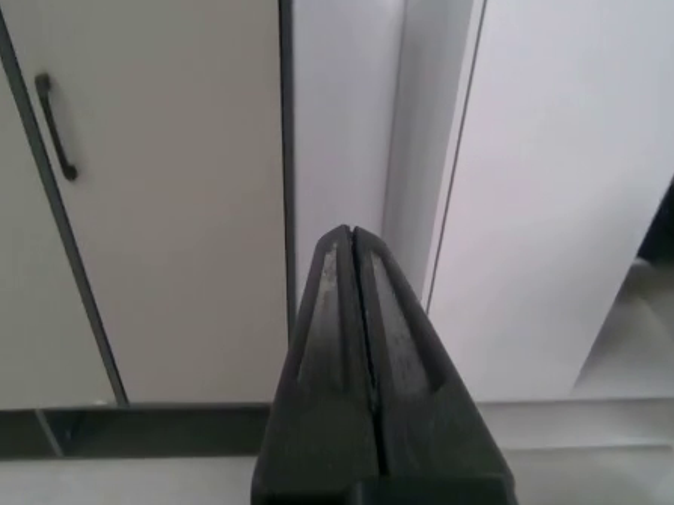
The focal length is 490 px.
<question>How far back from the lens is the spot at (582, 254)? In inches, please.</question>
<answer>22.4</answer>
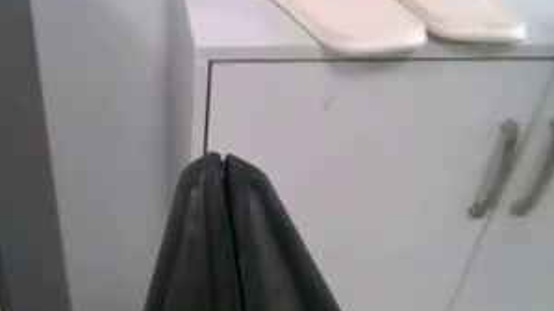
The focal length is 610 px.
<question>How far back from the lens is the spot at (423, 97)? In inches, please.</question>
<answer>16.6</answer>
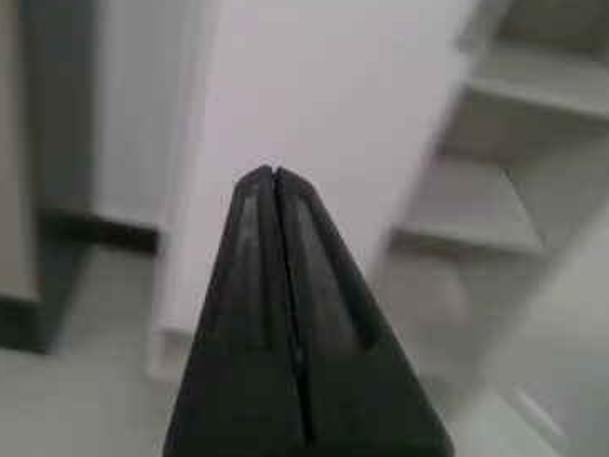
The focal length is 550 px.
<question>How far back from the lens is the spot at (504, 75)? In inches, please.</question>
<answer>20.5</answer>
